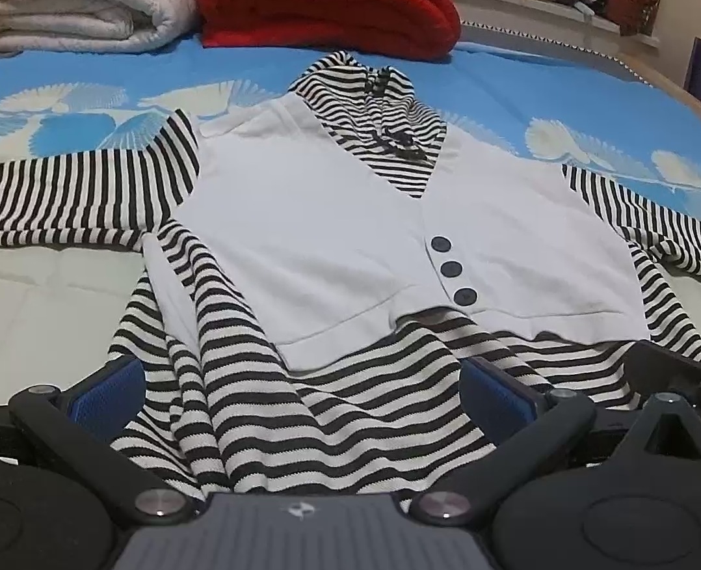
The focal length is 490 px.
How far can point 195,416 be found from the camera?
0.27 m

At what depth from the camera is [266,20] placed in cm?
91.3

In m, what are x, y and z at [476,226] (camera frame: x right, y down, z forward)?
(0.137, -0.061, 0.510)

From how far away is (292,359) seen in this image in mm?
349

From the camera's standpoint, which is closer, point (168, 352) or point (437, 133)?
point (168, 352)

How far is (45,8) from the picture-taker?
794 millimetres

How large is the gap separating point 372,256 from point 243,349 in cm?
17.5

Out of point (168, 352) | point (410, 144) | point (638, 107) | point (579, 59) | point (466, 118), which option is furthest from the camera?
point (579, 59)

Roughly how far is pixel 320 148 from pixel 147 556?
58.4 cm

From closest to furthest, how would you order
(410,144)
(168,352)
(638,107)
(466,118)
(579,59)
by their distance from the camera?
(168,352) → (410,144) → (466,118) → (638,107) → (579,59)

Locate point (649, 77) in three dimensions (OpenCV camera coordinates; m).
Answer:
(1.049, -0.673, 1.324)

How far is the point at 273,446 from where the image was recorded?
26.6 cm

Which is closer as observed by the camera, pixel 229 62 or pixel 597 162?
pixel 597 162

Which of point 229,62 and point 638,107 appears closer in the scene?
point 229,62

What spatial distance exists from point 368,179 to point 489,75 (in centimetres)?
62.5

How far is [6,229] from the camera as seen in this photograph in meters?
0.40

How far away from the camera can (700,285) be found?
0.50m

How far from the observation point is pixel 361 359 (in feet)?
1.17

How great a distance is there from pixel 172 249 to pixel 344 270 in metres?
0.15

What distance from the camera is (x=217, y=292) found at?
34.6 centimetres

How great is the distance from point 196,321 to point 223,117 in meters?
0.39

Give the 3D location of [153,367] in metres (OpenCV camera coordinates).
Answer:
(-0.137, 0.060, 0.319)

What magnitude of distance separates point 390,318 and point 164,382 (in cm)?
17.4
